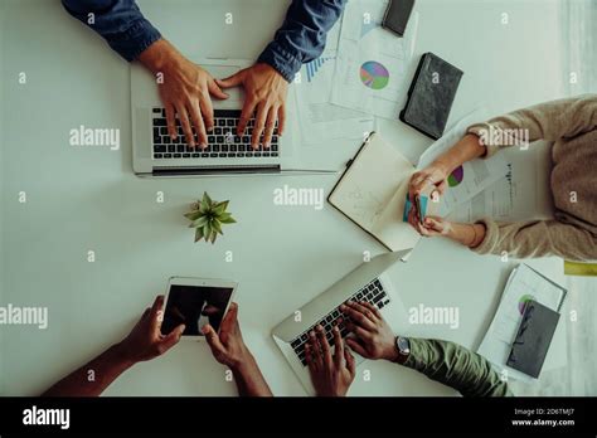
the laptop keyboard at <216, 139> range from camera	1.62 meters.
depth reading for the printed document with chart at <513, 316>	1.75 meters.
direct distance the silver laptop at <218, 140>–the olive green sleeve at <456, 368>	0.70 meters.
the silver laptop at <218, 140> range from camera	1.63 meters.
Euclidean the printed document with chart at <513, 316>–the paper with pie chart at <467, 170>	0.34 meters.
distance from camera to the paper with pie chart at <467, 170>	1.75 meters.
